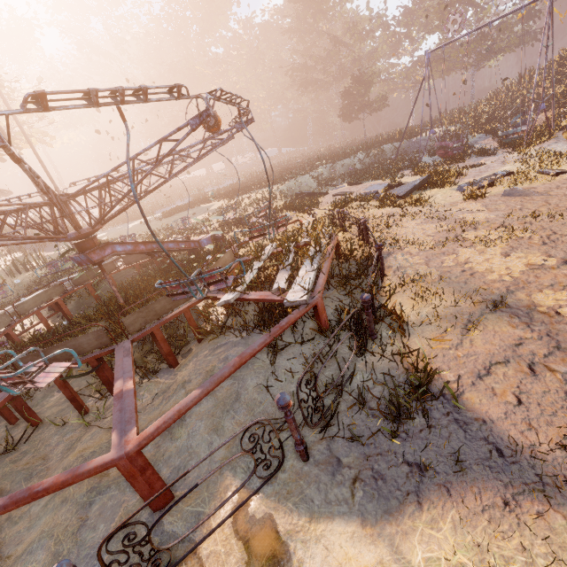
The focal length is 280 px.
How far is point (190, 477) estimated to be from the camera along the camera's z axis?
3436mm

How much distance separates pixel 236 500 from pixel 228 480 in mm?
263

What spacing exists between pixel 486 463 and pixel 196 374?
161 inches

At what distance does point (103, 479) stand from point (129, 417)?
1254 millimetres

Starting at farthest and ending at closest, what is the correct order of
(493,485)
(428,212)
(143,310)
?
(428,212), (143,310), (493,485)

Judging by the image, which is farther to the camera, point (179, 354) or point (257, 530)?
point (179, 354)

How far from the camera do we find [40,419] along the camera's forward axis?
5.46m

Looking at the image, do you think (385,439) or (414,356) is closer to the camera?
(385,439)

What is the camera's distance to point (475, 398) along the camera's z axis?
9.93 ft

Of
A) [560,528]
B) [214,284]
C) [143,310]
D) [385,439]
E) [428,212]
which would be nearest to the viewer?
[560,528]

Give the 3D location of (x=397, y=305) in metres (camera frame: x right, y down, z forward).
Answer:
(2.00, 0.38, 4.97)

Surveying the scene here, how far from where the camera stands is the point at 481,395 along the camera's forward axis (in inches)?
119

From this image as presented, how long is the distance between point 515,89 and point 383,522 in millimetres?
38525

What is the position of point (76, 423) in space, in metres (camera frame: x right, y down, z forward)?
(-3.95, 2.68, 5.41)

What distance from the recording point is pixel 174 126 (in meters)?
51.6

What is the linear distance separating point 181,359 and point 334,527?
4.29 metres

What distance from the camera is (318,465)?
3.11 metres

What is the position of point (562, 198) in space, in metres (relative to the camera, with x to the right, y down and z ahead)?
(7.60, -2.31, 7.73)

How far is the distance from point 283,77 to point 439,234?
7509 cm

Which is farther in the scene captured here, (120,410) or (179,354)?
(179,354)

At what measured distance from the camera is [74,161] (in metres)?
70.2

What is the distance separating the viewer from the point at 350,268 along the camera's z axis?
627 centimetres

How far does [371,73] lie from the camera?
40031mm
